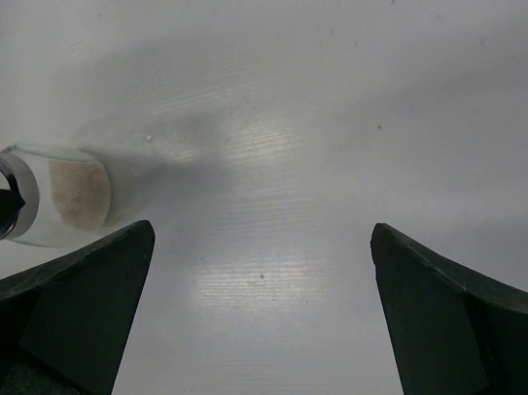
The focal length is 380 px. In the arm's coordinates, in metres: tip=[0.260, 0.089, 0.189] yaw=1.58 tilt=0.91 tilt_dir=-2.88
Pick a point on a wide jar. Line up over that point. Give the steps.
Wide jar: pixel (55, 208)
Going straight down, the gripper lands at: (337, 204)
Gap right in the image ~ -0.221 m
Gap up in the image ~ -0.003 m
Image right, in the arm's axes = (cos(yaw), sin(yaw)) = (cos(1.58), sin(1.58)) = (-0.009, 1.000)
Image up, in the arm's axes = (-sin(yaw), cos(yaw)) = (-1.000, -0.009)
Move = gap right * image right + gap up * image up = -0.221 * (-0.009, 1.000) + (-0.003) * (-1.000, -0.009) = (0.005, -0.221) m
Goal = tip + move = (0.260, 0.089) + (0.005, -0.221) = (0.265, -0.132) m
Distance to move = sqrt(0.005**2 + (-0.221)**2) = 0.221 m
Already lined up (within 0.02 m)? 0.221 >= 0.02, so no
